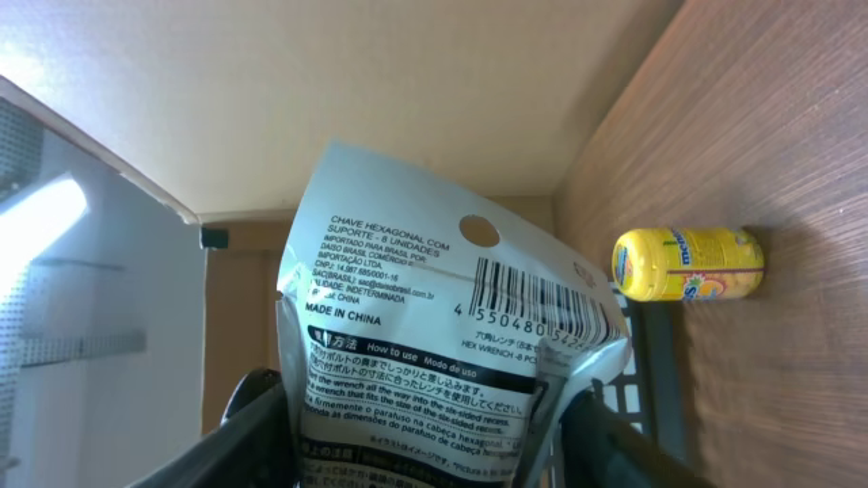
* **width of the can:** 53 mm
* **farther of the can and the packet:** the can
